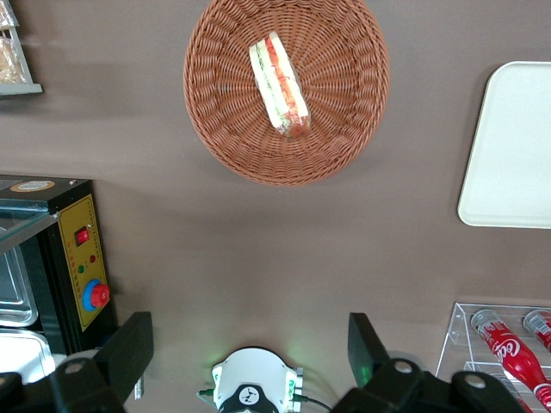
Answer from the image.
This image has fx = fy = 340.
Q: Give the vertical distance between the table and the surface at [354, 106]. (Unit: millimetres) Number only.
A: 18
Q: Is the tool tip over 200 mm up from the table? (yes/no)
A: Yes.
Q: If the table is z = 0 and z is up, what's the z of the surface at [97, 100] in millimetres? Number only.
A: 0
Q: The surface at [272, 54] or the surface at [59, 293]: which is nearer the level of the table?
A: surface at [272, 54]
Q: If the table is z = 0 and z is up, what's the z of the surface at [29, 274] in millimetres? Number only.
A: 122
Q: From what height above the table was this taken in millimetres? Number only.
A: 561
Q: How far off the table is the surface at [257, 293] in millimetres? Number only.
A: 0
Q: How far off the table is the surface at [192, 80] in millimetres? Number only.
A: 48
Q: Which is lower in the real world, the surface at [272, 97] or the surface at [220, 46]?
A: surface at [220, 46]
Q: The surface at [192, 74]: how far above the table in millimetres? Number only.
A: 48
